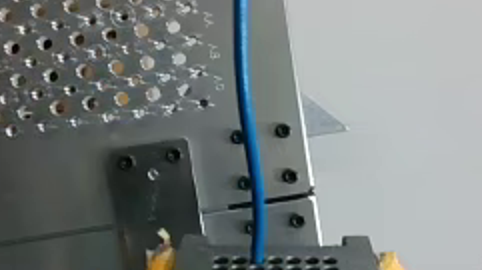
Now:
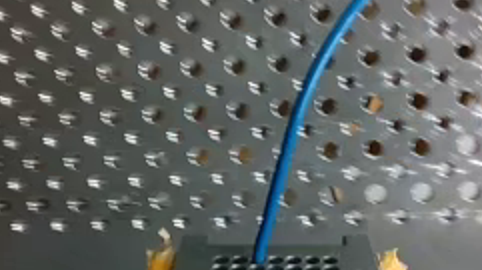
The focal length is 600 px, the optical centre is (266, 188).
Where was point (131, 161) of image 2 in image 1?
out of view
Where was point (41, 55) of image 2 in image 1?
out of view
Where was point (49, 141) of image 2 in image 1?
out of view
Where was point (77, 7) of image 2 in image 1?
out of view
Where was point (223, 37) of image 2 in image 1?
out of view
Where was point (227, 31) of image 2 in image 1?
out of view
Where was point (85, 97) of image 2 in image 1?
out of view
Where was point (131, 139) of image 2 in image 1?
out of view
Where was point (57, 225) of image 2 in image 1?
out of view
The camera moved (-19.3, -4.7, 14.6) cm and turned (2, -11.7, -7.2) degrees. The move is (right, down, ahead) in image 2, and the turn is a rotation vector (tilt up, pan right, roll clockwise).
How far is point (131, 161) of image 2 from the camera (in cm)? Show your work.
Same point in image 1: out of view, so can't triangulate
Depth by eye ≈ 28.2 cm
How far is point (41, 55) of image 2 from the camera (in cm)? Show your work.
Same point in image 1: out of view, so can't triangulate
Depth by eye ≈ 28.4 cm
